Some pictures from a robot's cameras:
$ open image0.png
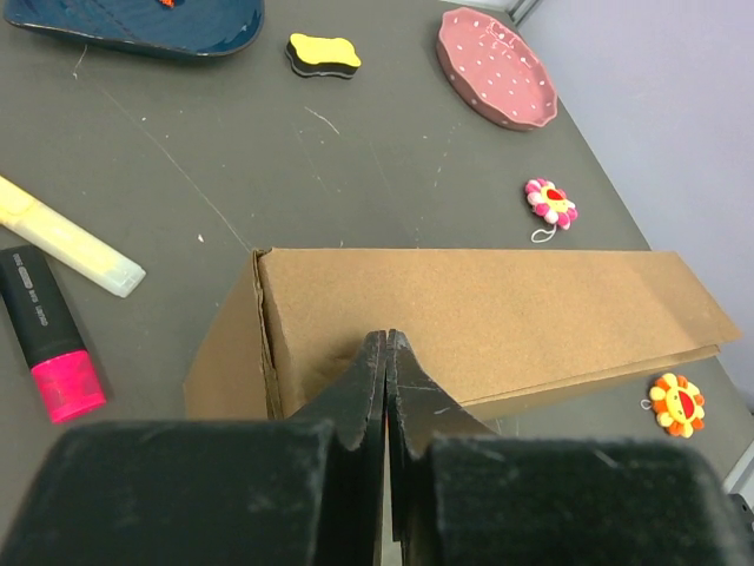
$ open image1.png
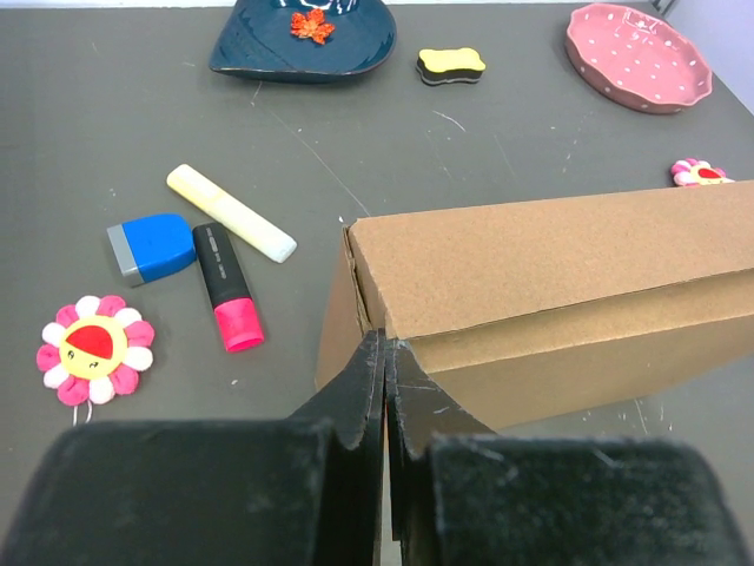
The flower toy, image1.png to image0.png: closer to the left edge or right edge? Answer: right edge
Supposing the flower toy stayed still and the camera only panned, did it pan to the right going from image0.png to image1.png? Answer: yes
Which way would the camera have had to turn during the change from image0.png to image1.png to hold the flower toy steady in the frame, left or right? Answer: left
